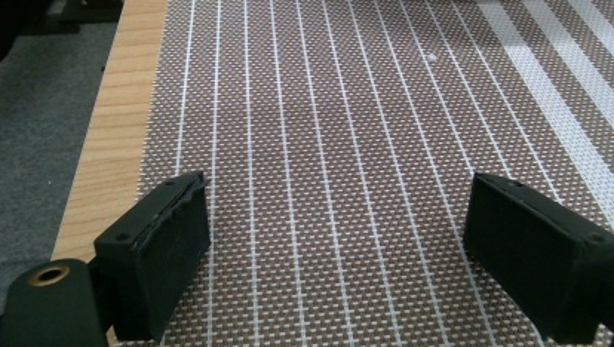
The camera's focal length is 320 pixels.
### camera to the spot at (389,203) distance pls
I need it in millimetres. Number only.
107

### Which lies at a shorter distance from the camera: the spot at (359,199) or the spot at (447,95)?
spot at (359,199)

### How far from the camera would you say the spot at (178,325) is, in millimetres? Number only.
90

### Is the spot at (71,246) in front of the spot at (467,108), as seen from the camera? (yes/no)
yes

